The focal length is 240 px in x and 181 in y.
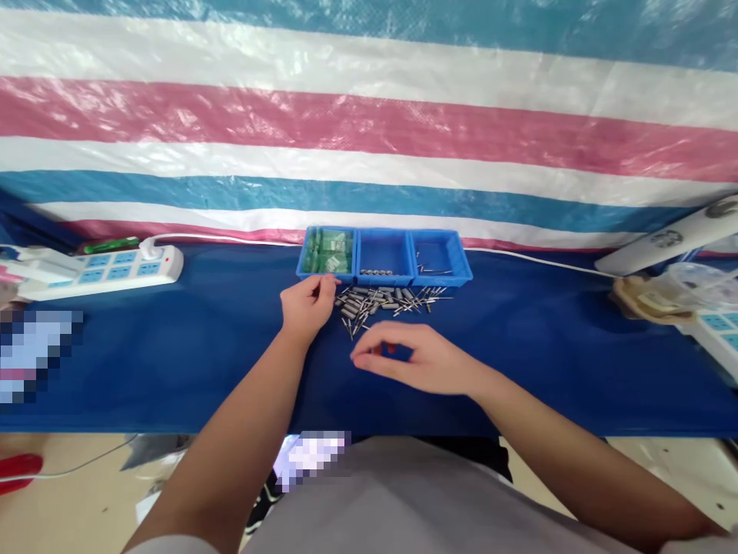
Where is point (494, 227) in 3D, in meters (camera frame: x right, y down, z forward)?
(0.244, -0.129, 0.480)

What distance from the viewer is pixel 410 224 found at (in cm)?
48.3

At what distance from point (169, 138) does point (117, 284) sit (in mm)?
313

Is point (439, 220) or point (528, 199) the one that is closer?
point (528, 199)

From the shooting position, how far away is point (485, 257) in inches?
21.40

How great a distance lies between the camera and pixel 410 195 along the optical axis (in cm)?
40.7

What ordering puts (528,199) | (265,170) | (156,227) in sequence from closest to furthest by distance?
1. (265,170)
2. (528,199)
3. (156,227)

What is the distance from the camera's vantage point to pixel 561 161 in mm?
340

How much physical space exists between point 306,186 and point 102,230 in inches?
17.25

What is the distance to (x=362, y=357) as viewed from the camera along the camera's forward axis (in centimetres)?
23.5

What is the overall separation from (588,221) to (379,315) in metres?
0.414

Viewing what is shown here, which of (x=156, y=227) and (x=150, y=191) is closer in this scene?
(x=150, y=191)

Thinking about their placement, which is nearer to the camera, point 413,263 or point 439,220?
point 413,263

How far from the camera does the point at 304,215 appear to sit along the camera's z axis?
44.5 cm

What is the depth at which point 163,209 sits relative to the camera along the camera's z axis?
1.367ft

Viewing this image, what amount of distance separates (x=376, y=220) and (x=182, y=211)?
34.6 cm

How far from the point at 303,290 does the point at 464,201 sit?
1.076ft

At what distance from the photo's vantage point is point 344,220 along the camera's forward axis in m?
0.465

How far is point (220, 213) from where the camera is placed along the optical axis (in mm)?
420

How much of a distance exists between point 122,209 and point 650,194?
2.846 feet

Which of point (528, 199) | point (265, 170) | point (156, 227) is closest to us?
point (265, 170)

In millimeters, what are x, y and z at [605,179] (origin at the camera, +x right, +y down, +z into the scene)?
(335, -184, 352)

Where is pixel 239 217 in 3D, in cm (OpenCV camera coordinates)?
(-23.5, -14.4, 43.0)
